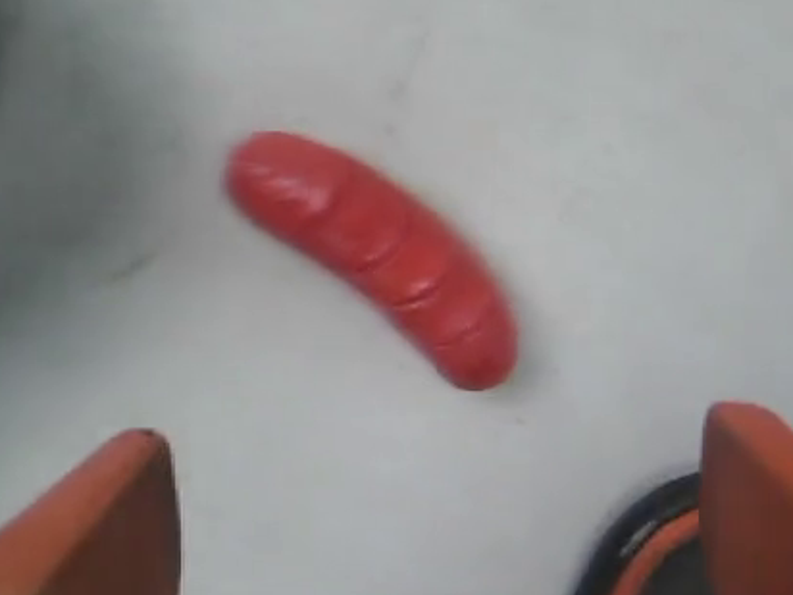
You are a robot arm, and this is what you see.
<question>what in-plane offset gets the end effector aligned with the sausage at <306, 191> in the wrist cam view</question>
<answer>The move is 1.2 in to the left and 0.1 in up.</answer>
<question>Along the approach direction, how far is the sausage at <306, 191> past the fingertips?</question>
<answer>Estimated 4.7 in.</answer>
